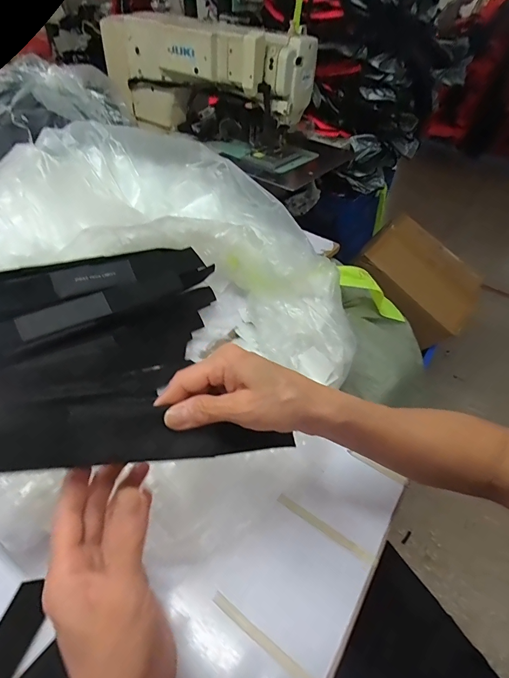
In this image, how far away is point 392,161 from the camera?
5.387 feet

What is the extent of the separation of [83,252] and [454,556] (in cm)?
123.8

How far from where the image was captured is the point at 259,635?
0.339 metres

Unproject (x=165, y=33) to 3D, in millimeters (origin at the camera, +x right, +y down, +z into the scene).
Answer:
(-210, -719, 860)

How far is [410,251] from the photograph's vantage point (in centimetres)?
139.4

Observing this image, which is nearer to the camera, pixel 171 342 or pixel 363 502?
pixel 363 502

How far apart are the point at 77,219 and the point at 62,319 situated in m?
0.188

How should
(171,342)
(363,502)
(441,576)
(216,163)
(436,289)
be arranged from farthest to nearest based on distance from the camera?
(436,289) > (441,576) > (216,163) > (171,342) > (363,502)

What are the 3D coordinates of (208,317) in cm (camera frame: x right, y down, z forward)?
(-7.5, -3.5, 59.9)

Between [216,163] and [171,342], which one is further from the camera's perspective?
[216,163]

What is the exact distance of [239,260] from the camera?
0.595 m

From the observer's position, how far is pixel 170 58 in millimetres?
897

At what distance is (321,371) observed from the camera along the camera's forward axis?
48.4 centimetres

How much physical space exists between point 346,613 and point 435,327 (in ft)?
3.358

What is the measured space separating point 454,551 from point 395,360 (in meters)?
0.772

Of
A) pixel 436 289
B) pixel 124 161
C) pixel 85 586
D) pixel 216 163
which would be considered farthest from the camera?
pixel 436 289

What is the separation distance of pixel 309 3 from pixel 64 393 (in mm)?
1548

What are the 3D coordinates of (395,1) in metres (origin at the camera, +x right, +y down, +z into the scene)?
(0.438, -1.050, 1.138)

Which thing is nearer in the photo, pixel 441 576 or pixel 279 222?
pixel 279 222

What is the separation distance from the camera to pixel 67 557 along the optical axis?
0.723 ft

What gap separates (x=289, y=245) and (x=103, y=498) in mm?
463

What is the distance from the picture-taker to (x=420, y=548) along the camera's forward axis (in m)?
1.098

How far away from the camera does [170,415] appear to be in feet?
0.885
